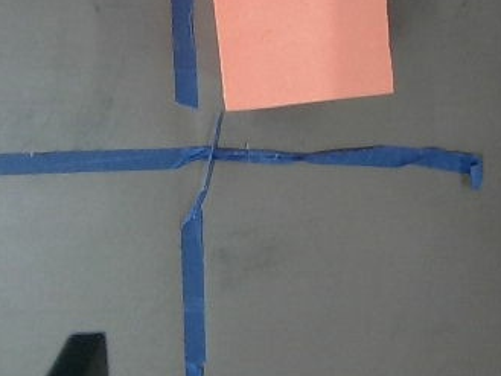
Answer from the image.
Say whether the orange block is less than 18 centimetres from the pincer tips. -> Yes.
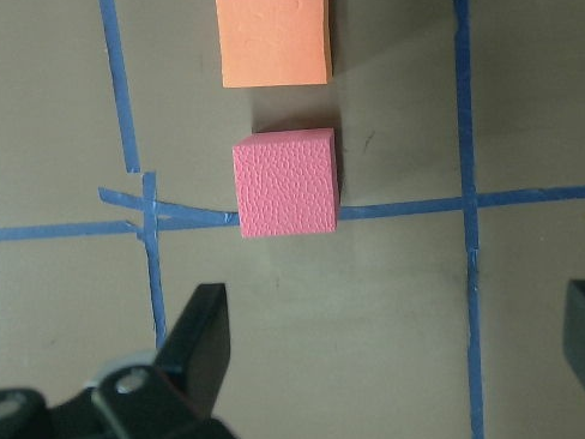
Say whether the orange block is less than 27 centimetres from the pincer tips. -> Yes.
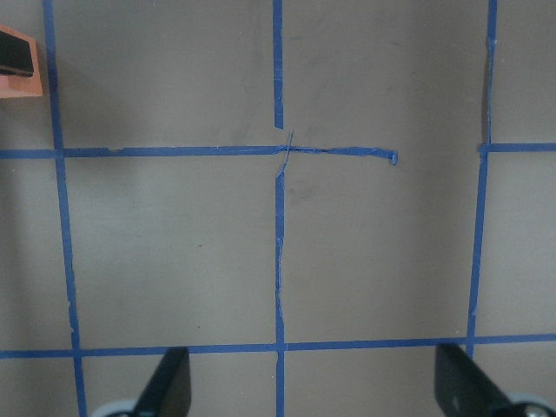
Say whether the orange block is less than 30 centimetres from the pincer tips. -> No.
